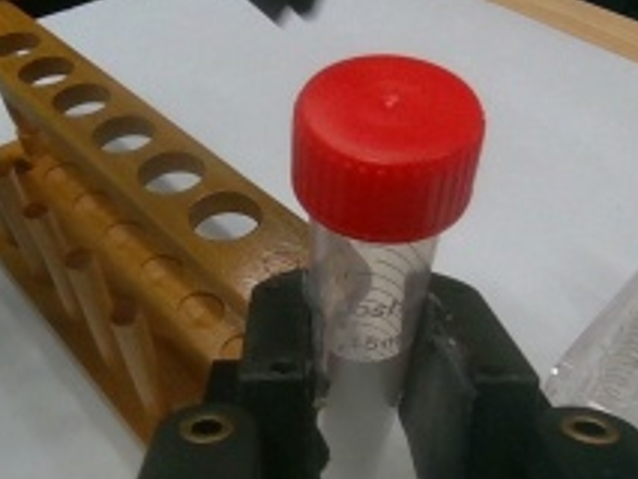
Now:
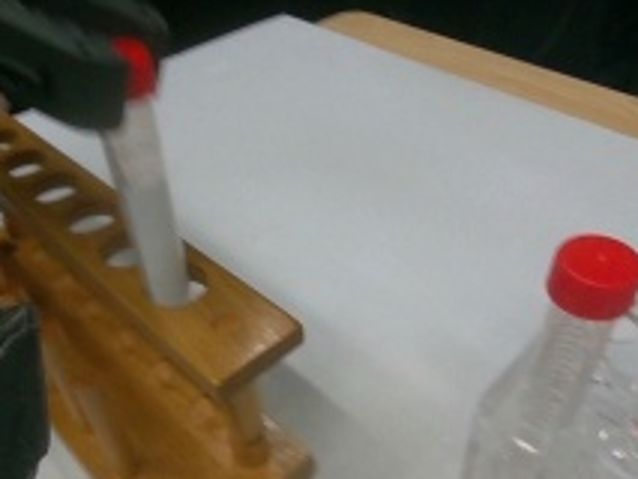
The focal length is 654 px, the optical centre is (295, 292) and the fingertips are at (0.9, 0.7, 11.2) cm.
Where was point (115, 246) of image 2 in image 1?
[155, 170]
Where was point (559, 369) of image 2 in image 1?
out of view
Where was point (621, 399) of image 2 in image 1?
out of view
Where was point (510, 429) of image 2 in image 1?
[584, 394]
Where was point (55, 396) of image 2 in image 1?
[82, 328]
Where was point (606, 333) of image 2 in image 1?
out of view
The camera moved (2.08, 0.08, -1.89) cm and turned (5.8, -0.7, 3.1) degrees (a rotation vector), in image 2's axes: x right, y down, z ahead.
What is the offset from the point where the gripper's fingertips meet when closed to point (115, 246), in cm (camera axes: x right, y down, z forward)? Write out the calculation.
Same point in image 1: (155, 170)
Lens distortion: small
Corrected for the turn = (155, 170) rotated by (-5.8, 0.7, -3.1) degrees = (161, 245)
Shift in x = 161 − 115 = 46 px
Pixels from centre = 161 − 295 = -134 px
Depth = (focal length × move right − pixels from centre × move ahead) ÷ shift = (654 × 2.08 − (-134) × (-1.89)) ÷ 46 = (1360.32 − 253.26) ÷ 46 = 1107.06 ÷ 46 = 24.1 cm
Right of the camera = (x − centre x) × depth ÷ focal length = (115 − 295) × 24.1 ÷ 654 = -6.6 cm
Down from the camera = (y − centre y) × depth ÷ focal length = (246 − 292) × 24.1 ÷ 654 = -1.7 cm
From the fingertips = (right, down, depth) − fingertips = (-6.6, -1.7, 24.1) − (0.9, 0.7, 11.2) = (-7.5, -2.4, 12.9) cm
Between the fingers? no
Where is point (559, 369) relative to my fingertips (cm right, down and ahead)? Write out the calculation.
Same point in image 1: out of view, so can't triangulate
Estimated depth ≈ 17.5 cm
Right of the camera = (x − centre x) × depth ÷ focal length = (559 − 295) × 17.5 ÷ 654 = 7.1 cm
Down from the camera = (y − centre y) × depth ÷ focal length = (369 − 292) × 17.5 ÷ 654 = 2.1 cm
From the fingertips = (right, down, depth) − fingertips = (7.1, 2.1, 17.5) − (0.9, 0.7, 11.2) = (6.2, 1.4, 6.3) cm
Between the fingers? no
